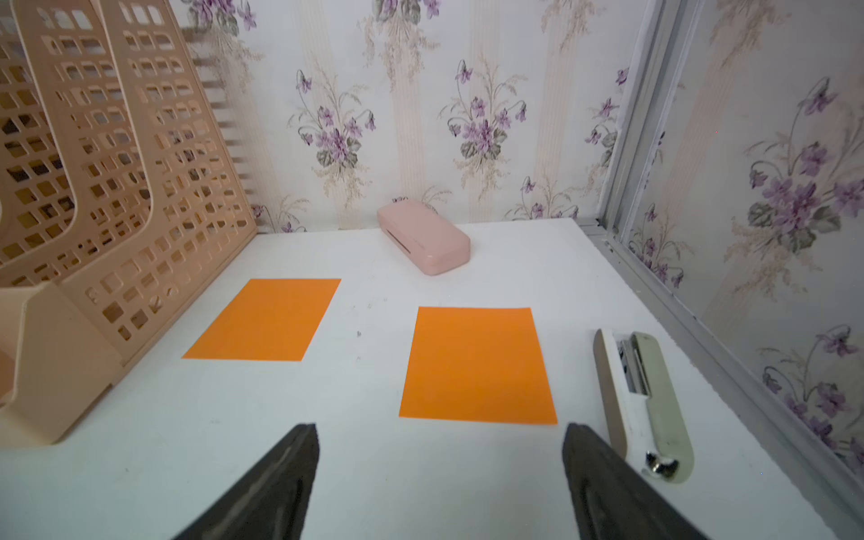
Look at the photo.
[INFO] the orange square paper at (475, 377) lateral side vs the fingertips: right
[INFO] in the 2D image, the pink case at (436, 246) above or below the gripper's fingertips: above
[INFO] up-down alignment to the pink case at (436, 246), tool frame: 6 cm down
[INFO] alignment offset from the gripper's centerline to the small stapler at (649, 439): 14 cm right / 9 cm down
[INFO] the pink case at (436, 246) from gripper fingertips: 29 cm
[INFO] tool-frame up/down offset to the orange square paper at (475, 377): 10 cm down
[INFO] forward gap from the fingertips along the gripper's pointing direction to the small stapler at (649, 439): 7 cm
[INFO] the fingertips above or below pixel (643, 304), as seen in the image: below
